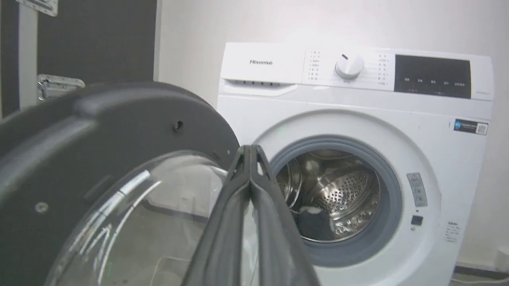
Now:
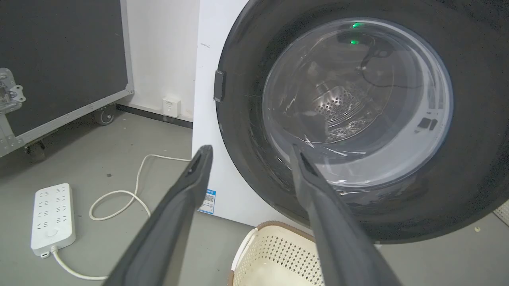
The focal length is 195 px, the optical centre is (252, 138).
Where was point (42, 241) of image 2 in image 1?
out of view
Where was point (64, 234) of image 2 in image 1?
out of view
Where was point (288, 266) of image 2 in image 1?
out of view
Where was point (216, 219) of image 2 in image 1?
out of view
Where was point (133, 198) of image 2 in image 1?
out of view
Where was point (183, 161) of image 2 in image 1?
hidden
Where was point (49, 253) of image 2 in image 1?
out of view
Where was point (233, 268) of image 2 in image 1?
out of view
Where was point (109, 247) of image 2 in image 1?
out of view
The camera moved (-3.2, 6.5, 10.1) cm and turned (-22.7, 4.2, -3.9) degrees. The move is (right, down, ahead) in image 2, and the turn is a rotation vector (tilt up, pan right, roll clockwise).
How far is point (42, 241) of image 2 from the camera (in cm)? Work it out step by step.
In image 1: out of view, so can't triangulate
Depth by eye ≈ 47.7 cm
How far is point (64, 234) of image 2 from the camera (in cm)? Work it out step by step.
In image 1: out of view, so can't triangulate
Depth by eye ≈ 50.4 cm
